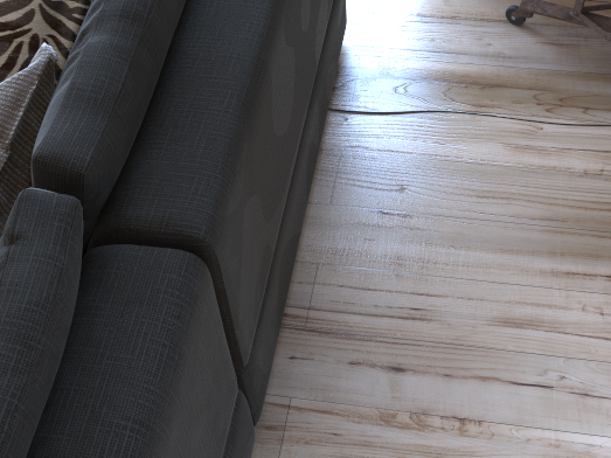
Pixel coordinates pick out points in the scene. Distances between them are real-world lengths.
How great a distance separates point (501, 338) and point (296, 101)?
56 centimetres

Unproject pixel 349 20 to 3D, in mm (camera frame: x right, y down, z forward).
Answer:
(102, -480, 2360)

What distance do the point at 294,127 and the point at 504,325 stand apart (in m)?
0.52

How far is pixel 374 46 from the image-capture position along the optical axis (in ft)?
7.56

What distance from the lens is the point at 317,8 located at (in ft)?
6.19

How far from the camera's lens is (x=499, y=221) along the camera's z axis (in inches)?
78.7

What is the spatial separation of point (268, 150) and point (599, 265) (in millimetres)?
722

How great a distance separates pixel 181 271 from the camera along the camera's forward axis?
1.29 meters

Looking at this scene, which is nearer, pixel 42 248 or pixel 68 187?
pixel 42 248

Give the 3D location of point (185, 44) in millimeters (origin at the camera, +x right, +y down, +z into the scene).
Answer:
(-177, -271, 1517)

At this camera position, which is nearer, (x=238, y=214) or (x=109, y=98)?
(x=109, y=98)

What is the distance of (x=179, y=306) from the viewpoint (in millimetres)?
1265

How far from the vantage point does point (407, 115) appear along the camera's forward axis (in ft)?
7.14

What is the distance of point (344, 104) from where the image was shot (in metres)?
2.21

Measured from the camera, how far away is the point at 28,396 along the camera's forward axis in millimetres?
1114

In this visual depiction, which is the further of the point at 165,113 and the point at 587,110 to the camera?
the point at 587,110

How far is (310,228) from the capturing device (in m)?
2.02

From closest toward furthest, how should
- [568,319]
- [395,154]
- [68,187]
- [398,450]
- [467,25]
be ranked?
[68,187]
[398,450]
[568,319]
[395,154]
[467,25]

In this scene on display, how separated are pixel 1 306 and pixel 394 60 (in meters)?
1.33

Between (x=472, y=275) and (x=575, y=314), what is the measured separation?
20cm

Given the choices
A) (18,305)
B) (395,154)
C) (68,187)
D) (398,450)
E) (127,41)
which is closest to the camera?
(18,305)

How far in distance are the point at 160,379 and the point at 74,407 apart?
101 millimetres

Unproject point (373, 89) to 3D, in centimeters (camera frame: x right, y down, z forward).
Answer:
(15, -30, 223)
